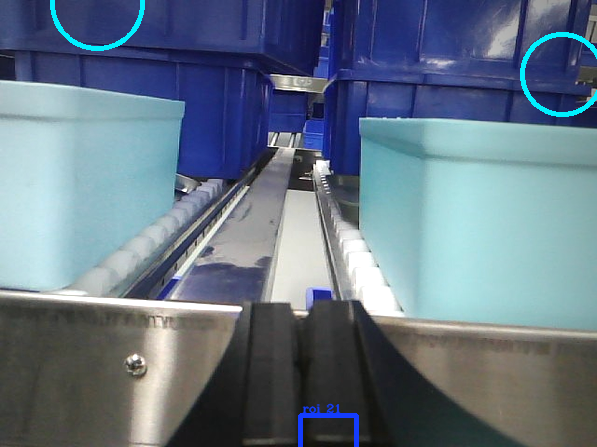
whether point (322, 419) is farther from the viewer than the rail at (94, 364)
No.
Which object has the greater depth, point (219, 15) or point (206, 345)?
point (219, 15)
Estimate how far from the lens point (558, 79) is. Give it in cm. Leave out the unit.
63.8
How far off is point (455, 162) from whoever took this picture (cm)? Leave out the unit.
20.5
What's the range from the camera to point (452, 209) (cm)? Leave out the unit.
21.8
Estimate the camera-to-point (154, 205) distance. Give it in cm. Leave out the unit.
41.1
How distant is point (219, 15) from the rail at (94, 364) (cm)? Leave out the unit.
47.5
